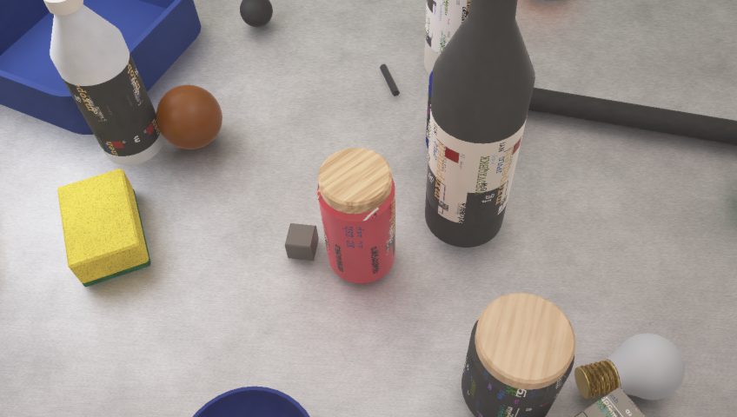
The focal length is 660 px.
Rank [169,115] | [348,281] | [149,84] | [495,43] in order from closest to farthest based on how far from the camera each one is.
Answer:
1. [495,43]
2. [348,281]
3. [169,115]
4. [149,84]

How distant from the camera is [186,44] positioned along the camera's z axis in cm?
79.8

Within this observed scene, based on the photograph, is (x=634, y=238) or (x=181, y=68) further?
(x=181, y=68)

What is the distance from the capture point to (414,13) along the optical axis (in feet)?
2.700

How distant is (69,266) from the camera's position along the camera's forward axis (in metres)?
0.585

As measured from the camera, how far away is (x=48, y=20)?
0.838m

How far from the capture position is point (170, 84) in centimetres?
76.6

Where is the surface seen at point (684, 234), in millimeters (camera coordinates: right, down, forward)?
(298, 24, 624)

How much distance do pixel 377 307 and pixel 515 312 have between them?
0.158 meters

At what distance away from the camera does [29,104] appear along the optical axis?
723 mm

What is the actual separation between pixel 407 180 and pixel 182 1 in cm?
34.2

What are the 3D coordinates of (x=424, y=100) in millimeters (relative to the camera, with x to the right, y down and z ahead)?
(63, -121, 737)

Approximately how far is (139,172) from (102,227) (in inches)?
4.01

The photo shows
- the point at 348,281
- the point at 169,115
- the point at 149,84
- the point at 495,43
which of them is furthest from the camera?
the point at 149,84

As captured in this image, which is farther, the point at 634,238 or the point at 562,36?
the point at 562,36

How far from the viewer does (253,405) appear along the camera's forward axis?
52.2 cm

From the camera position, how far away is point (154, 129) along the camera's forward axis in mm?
688

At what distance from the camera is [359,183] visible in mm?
514

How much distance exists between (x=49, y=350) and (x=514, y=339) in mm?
402

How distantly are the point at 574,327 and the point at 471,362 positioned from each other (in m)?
0.143

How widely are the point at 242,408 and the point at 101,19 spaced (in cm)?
36.4

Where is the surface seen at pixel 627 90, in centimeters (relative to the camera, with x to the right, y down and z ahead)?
(28.7, -13.1, 73.3)

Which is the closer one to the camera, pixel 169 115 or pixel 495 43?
pixel 495 43
